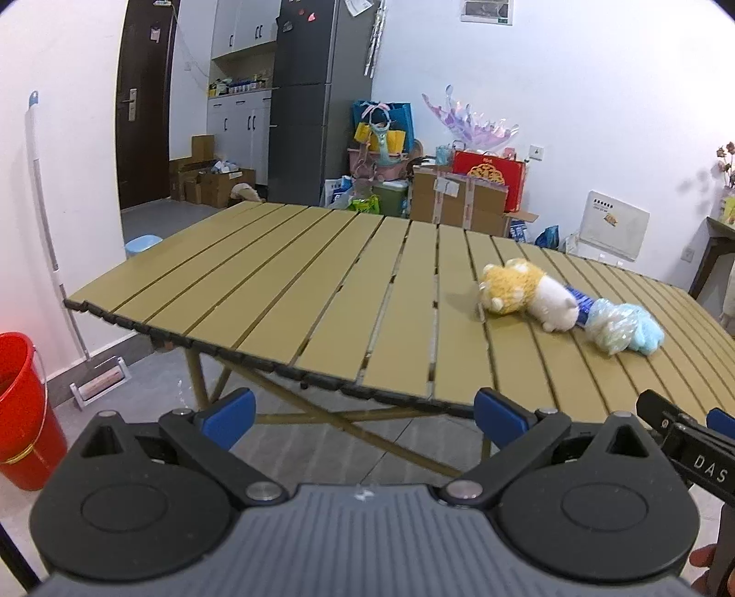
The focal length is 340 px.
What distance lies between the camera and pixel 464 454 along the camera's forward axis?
2.570 feet

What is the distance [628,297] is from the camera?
511mm

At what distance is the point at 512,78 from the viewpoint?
1.678 meters

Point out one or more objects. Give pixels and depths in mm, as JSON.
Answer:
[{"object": "toys", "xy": [528, 296], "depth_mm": 383}]

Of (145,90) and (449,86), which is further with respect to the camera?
(145,90)

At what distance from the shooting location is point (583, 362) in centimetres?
32.2

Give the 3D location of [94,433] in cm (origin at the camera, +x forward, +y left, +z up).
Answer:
(6.9, 7.7, -3.5)

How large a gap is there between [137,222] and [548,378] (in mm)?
2879

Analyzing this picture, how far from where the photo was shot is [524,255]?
24.63 inches

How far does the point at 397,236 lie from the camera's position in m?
0.631

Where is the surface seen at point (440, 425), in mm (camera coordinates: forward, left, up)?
(866, -196, -316)

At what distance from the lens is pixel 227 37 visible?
2.314 m

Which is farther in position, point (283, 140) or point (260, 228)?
point (283, 140)

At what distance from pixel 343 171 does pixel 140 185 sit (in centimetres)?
198.9

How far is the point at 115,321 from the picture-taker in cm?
31.5

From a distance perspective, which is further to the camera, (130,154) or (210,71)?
(210,71)

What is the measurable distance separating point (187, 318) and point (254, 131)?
284.4cm

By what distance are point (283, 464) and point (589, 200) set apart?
2111mm
